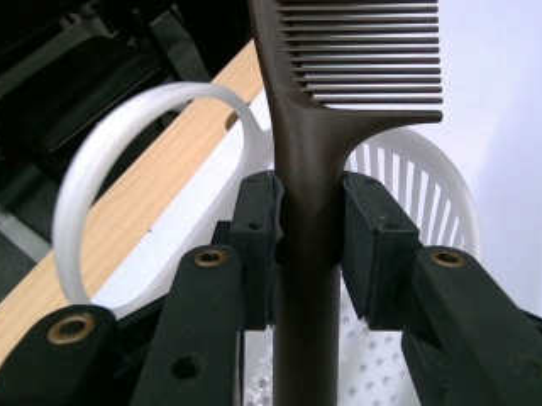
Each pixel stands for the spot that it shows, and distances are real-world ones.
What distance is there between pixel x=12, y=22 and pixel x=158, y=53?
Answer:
approximately 350mm
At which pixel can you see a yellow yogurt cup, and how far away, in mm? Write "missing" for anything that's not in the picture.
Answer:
missing
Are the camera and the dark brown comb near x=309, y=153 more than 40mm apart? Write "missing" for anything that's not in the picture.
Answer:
yes
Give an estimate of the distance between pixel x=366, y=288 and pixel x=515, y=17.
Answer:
approximately 349mm
